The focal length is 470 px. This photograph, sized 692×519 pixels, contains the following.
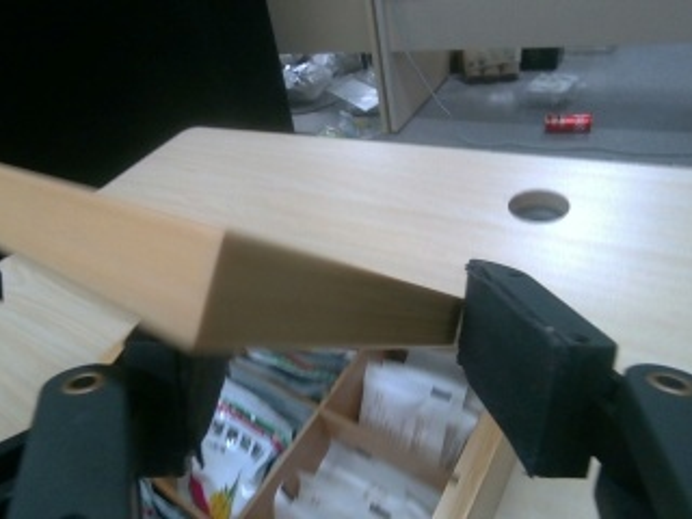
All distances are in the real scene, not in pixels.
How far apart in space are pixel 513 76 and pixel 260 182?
1.90 m

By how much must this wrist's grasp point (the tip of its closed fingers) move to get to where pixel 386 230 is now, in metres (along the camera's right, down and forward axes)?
(0.038, -0.034, 0.337)

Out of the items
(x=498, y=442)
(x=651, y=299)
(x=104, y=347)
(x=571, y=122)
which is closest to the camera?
(x=498, y=442)

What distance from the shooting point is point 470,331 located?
0.10 m

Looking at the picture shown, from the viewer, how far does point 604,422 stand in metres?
0.07

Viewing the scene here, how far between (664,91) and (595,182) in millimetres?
1728

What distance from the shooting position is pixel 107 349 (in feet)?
1.29

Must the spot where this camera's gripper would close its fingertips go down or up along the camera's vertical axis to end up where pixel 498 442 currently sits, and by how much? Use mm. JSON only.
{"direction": "down", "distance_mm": 72}

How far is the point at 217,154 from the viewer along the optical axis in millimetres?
636

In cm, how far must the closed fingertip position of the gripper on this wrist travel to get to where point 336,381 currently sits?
14.1

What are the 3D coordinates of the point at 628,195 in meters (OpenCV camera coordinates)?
(0.243, -0.055, 0.429)

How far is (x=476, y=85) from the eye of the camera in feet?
6.98

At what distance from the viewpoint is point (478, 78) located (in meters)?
2.16

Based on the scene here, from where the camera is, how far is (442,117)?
196.4 cm

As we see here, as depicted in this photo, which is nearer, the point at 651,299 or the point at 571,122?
the point at 651,299

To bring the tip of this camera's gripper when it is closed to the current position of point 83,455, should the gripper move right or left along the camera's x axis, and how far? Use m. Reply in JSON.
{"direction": "left", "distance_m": 0.028}

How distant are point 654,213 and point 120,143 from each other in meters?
1.11

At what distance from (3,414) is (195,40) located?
3.798 ft

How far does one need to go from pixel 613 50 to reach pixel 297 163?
2.13 meters

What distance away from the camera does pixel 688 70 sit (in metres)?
1.90

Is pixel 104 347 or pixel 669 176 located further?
pixel 669 176

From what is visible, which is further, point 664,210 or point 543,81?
point 543,81

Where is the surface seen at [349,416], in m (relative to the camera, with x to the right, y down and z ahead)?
(0.001, 0.084, 0.254)

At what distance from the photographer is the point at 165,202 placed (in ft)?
1.85

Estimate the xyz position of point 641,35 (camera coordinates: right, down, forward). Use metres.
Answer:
(0.827, -0.632, 1.402)

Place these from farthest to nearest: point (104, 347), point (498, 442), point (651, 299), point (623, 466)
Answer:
point (104, 347) → point (651, 299) → point (498, 442) → point (623, 466)

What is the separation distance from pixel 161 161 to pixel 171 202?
12.7 cm
